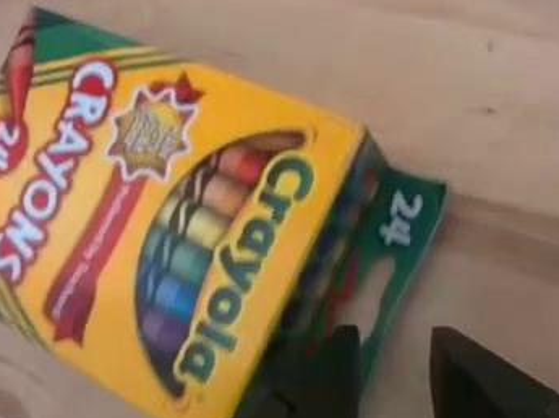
Query: Estimate the distance between the fingertips and the glossy cardboard crayon box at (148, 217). I need it in metres. Just the number.
Result: 0.060
